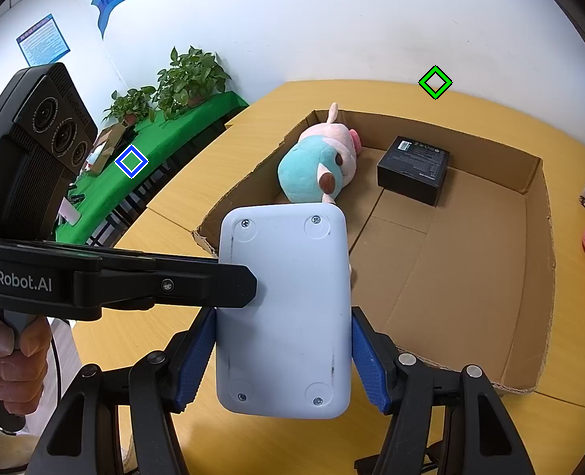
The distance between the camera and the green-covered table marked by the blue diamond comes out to 0.890 m.
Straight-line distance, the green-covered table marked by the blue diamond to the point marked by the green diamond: 1.233 m.
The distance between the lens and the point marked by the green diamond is 0.570 m.
